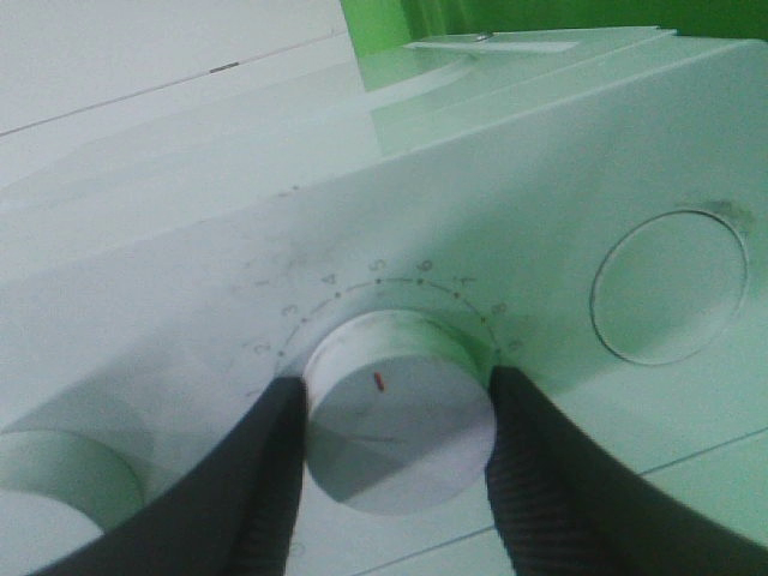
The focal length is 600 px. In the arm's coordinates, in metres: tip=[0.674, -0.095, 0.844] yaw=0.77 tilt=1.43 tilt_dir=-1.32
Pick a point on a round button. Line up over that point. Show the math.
Round button: at (667, 291)
Spot straight below the gripper: (593, 359)
Error right in the image ≈ -0.009 m, after correcting for the viewing angle (in raw pixels, the point is right of the landing spot)
Error up in the image ≈ 0.001 m
Image right, in the arm's axes = (cos(yaw), sin(yaw)) = (cos(0.77), sin(0.77)) = (0.718, 0.696)
Image up, in the arm's axes = (-sin(yaw), cos(yaw)) = (-0.696, 0.718)
Move = error right × image right + error up × image up = -0.009 × (0.718, 0.696) + 0.001 × (-0.696, 0.718) = (-0.007, -0.006) m
Goal = tip + move = (0.674, -0.095) + (-0.007, -0.006) = (0.667, -0.101) m
Length of the move = √((-0.007)² + (-0.006)²) = 0.009 m
Lined up already (within 0.02 m)? 0.009 < 0.02, so yes
